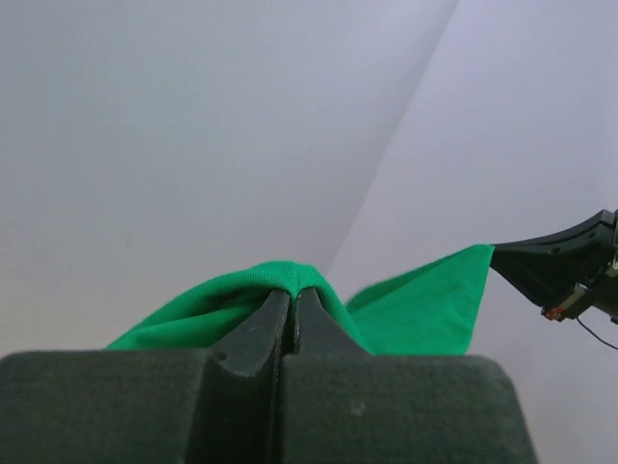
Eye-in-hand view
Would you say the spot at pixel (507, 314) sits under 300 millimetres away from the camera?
No.
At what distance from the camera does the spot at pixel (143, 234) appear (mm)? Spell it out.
Four hundred ninety-four millimetres.
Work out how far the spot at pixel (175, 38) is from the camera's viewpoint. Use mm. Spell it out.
Three hundred seventy-eight millimetres.
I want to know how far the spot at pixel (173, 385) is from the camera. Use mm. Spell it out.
Thirty-three millimetres.
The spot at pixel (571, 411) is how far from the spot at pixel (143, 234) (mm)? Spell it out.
Eight hundred one millimetres.
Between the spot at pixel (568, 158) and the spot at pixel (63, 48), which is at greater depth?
The spot at pixel (568, 158).
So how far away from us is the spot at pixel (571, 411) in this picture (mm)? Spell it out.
Six hundred ninety-five millimetres.
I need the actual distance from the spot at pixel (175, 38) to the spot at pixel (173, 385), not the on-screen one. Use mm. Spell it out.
Four hundred twenty-five millimetres.
